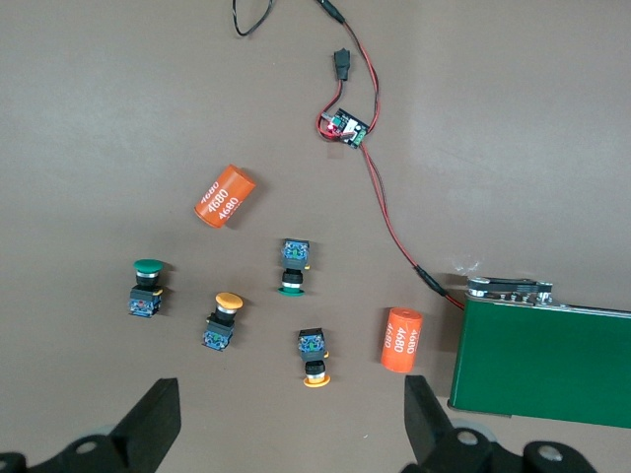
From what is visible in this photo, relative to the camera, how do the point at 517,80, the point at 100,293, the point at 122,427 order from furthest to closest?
the point at 100,293 → the point at 517,80 → the point at 122,427

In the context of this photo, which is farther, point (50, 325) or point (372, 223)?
point (50, 325)

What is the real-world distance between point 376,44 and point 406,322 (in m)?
0.375

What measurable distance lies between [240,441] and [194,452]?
3.00 inches

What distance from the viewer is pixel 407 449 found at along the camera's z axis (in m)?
0.592

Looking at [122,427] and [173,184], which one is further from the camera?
[173,184]

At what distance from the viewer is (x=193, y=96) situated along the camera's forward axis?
1.719 ft

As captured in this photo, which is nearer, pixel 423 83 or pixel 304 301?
pixel 423 83

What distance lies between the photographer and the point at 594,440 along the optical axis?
578 mm

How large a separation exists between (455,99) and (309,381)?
0.444 metres

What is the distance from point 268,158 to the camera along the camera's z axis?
21.05 inches

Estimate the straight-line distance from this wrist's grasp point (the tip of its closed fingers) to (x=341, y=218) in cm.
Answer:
39.4

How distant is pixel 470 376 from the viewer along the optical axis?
1.639 ft

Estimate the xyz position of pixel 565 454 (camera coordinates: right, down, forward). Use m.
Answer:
(0.061, 0.053, 0.093)

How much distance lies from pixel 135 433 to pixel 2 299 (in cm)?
62.7

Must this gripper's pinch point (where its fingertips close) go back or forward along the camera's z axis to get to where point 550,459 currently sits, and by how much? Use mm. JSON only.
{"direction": "back", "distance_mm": 71}

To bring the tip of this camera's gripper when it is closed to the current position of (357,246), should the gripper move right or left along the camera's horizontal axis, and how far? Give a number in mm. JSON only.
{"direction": "right", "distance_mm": 66}

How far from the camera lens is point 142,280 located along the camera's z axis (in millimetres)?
538

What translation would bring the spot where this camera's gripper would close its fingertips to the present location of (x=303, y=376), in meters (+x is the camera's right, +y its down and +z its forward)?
(-0.013, 0.145, 0.417)

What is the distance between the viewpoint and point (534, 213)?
20.96 inches

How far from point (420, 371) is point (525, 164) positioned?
335mm

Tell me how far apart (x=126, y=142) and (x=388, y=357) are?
0.476m

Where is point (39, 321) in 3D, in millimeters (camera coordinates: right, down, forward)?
(-426, 124, 578)

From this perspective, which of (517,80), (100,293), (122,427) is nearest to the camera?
(122,427)

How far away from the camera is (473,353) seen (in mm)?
496

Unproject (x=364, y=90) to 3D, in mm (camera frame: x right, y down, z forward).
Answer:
(62, -204, 516)

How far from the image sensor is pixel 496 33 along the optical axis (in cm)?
49.9
